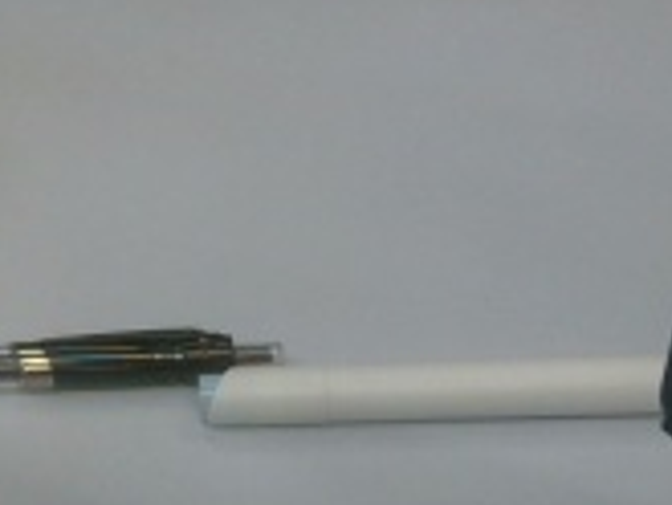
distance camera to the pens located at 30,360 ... 20 cm
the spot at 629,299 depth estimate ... 24 cm
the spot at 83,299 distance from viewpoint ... 23 cm
